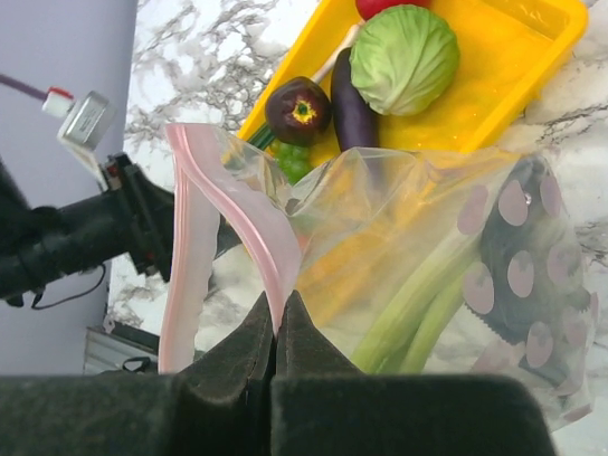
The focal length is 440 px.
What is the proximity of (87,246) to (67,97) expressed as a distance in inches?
4.50

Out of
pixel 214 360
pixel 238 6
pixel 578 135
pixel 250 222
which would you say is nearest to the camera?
pixel 214 360

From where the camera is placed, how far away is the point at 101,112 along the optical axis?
328 mm

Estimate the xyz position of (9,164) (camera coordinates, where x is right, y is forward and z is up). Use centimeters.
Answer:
(-48.2, 70.9, 10.3)

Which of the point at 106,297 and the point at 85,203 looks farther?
the point at 106,297

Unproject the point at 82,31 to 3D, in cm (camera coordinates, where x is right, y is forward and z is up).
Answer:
(-40.3, 79.6, 35.6)

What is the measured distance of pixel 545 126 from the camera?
398 mm

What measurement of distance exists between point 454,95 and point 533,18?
92 mm

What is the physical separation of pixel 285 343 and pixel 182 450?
2.26 inches

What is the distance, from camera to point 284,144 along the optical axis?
0.530m

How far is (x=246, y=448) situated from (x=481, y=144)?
1.220 feet

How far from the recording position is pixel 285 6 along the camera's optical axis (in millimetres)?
599

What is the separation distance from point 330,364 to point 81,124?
12.09 inches

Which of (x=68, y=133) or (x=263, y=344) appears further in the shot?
(x=68, y=133)

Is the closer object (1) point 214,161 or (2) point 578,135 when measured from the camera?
(1) point 214,161

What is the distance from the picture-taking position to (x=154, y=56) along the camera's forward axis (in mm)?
774

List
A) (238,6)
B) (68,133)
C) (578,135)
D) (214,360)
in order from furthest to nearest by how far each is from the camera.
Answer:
(238,6) → (578,135) → (68,133) → (214,360)

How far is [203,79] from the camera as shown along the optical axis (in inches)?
27.11

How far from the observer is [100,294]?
84.9 centimetres

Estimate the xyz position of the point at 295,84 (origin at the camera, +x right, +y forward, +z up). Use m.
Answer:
(-0.009, 0.464, 0.150)

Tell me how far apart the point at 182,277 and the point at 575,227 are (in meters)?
0.356

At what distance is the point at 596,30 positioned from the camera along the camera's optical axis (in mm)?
381

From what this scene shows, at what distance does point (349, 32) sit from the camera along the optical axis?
514 millimetres
